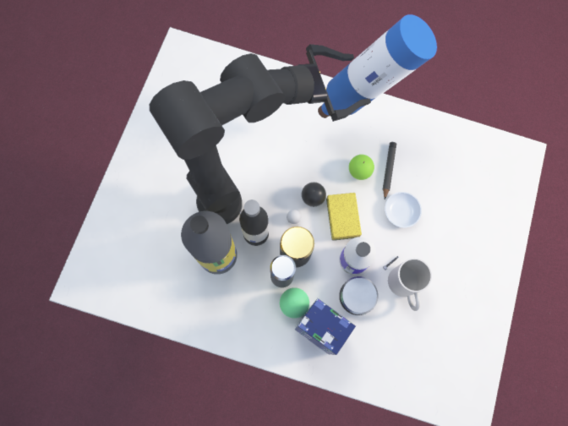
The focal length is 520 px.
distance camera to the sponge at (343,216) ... 47.2 inches.
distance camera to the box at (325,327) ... 39.2 inches.
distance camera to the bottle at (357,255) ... 42.6 inches.
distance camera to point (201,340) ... 45.4 inches.
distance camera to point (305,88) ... 36.2 inches.
